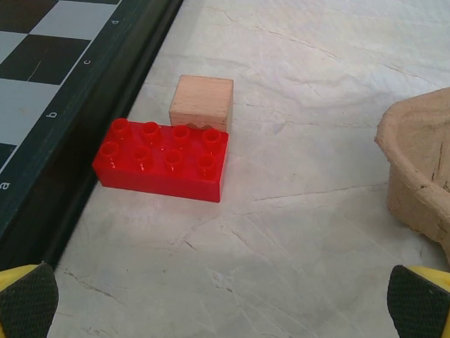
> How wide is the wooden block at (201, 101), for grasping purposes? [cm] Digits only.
3.1
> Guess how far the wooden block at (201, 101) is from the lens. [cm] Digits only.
17.6
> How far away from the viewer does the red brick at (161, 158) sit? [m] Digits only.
0.168
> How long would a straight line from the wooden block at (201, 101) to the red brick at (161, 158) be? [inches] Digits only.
1.4
